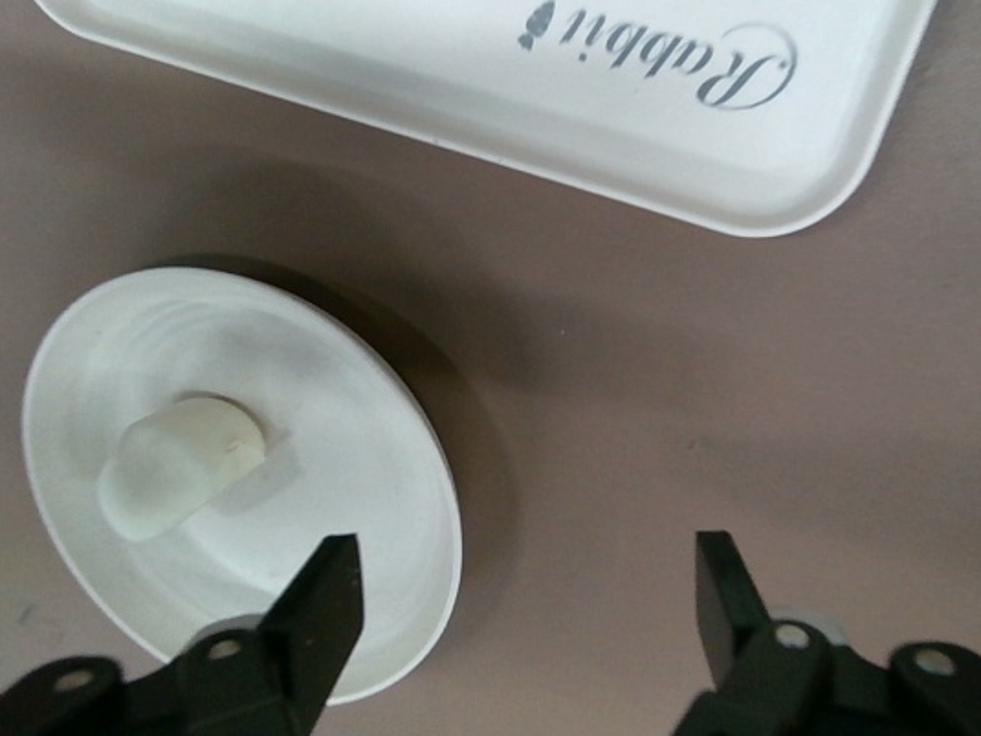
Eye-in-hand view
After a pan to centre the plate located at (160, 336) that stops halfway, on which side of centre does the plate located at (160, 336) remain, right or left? left
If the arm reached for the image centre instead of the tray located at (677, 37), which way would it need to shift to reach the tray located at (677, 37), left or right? right
